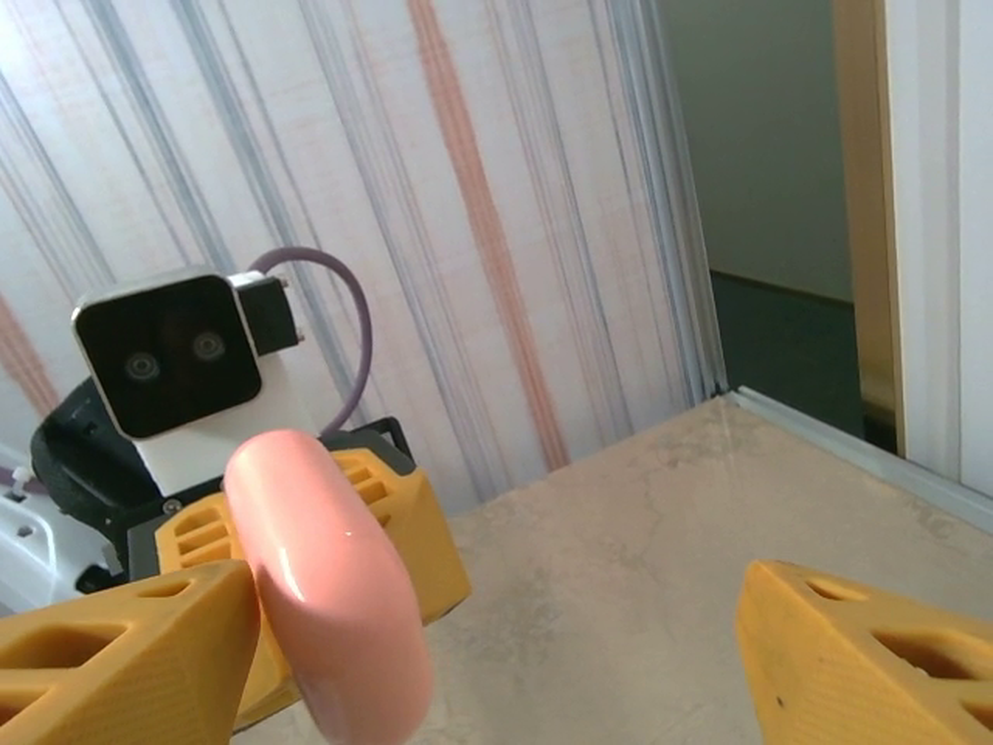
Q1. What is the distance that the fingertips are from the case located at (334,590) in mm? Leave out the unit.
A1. 24

